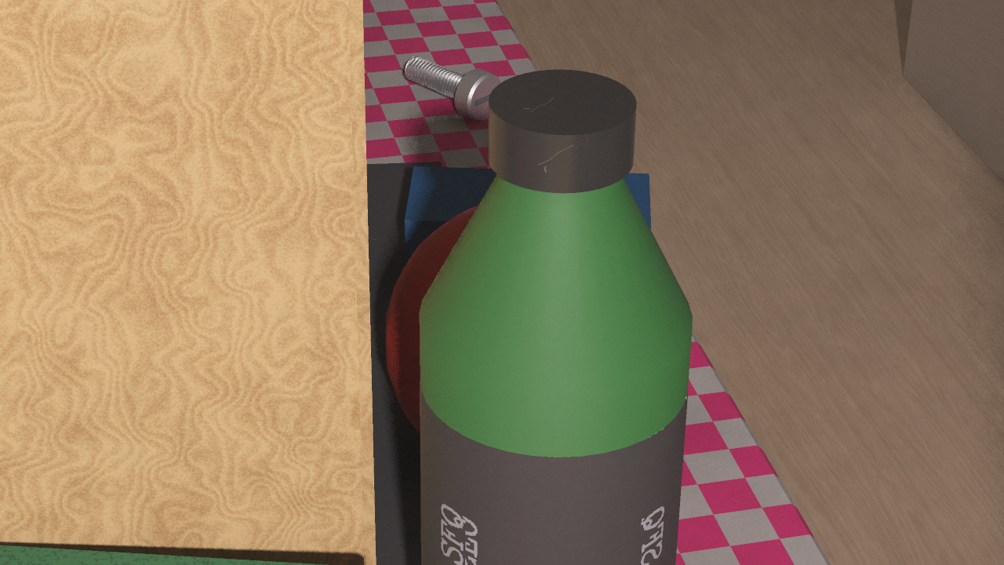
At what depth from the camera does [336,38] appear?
1.534ft

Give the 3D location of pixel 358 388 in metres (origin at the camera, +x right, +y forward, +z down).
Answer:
(-0.036, 0.518, 0.026)

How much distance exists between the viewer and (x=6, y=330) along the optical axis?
1.621 feet

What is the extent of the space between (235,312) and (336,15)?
81mm

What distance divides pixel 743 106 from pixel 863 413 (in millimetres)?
571

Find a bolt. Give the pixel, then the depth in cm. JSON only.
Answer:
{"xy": [456, 85], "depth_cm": 77.9}

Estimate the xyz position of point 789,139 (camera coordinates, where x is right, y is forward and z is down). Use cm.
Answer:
(29.7, 213.1, -14.8)

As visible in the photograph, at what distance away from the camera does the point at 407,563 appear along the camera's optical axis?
55.4 centimetres

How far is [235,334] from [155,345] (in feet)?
0.064

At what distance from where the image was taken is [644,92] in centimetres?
222.2

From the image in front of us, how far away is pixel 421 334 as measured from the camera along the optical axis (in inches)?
17.30

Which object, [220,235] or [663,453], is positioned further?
[220,235]

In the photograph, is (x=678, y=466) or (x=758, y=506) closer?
(x=678, y=466)

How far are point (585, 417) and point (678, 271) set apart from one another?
148.5 centimetres

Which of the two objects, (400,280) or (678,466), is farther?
(400,280)

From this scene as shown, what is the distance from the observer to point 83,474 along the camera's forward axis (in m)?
0.519

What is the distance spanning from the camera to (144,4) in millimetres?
457

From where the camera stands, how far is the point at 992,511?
1597mm
